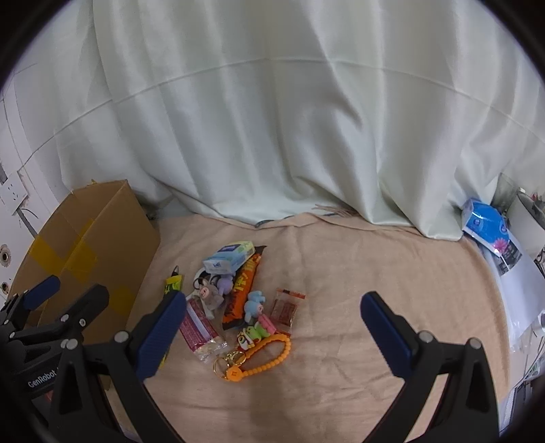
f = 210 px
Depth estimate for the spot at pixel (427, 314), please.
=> Looks like 23.3 cm.
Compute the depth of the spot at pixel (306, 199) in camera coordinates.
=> Estimated at 42.0 cm.
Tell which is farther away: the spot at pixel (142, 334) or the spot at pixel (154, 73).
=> The more distant is the spot at pixel (154, 73).
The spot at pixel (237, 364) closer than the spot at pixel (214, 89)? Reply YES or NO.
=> YES
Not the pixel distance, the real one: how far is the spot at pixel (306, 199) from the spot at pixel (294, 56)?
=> 28.1 cm or so.
